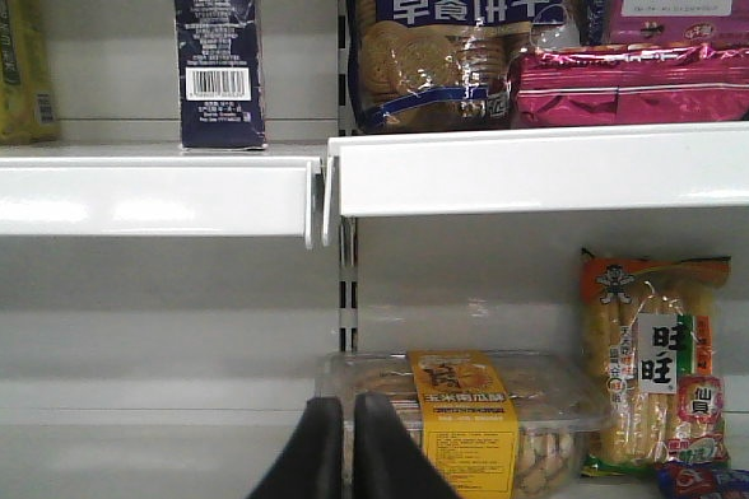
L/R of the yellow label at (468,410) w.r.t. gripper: Right
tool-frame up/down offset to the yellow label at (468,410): Down: 8 inches
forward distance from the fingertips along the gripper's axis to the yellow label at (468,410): 13 inches
